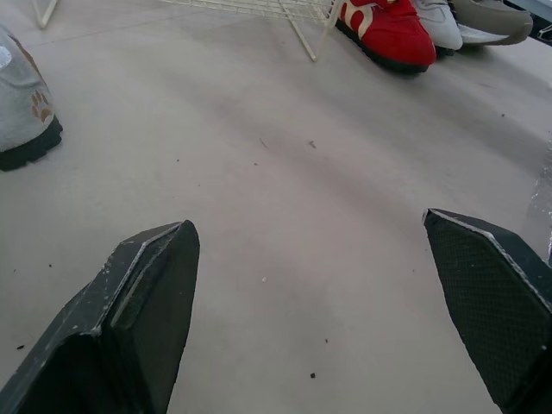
Operator: Estimate the distance between the camera and the surface at (105, 19). Report lengths in mm. Format: JSON
Robot: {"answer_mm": 299}
Operator: What depth would a depth sensor at the camera report for the surface at (247, 319) in mm? Format: JSON
Robot: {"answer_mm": 145}
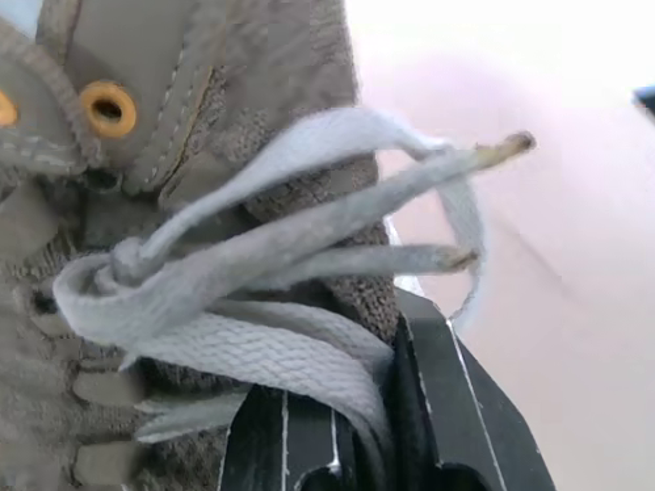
Operator: Estimate the distance between the camera and the surface at (12, 251). Report lengths in mm. Format: JSON
Robot: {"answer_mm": 71}
Operator: What depth would a depth sensor at the camera report for the surface at (238, 187) in mm? Format: JSON
Robot: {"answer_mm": 69}
